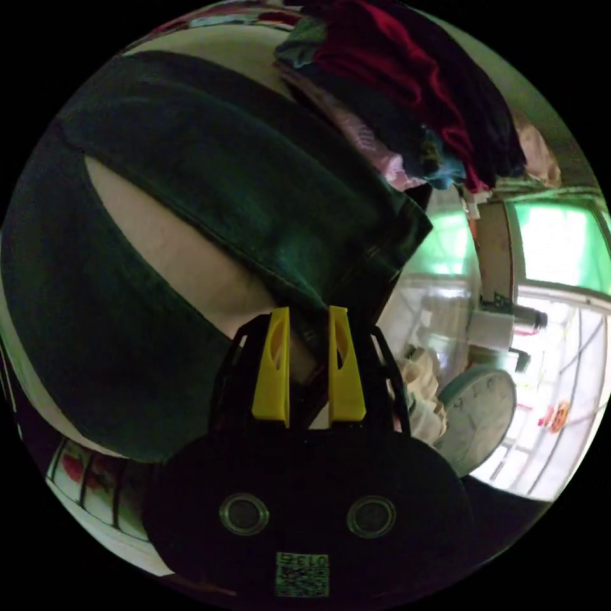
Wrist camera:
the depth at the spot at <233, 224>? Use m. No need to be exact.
approx. 0.16 m
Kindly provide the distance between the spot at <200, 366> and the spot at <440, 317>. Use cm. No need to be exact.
approx. 44 cm
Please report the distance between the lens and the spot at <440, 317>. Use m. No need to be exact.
approx. 0.33 m
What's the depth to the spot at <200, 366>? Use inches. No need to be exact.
approx. 6 in
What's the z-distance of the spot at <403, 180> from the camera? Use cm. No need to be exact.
approx. 25 cm
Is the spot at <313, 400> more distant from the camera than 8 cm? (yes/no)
yes
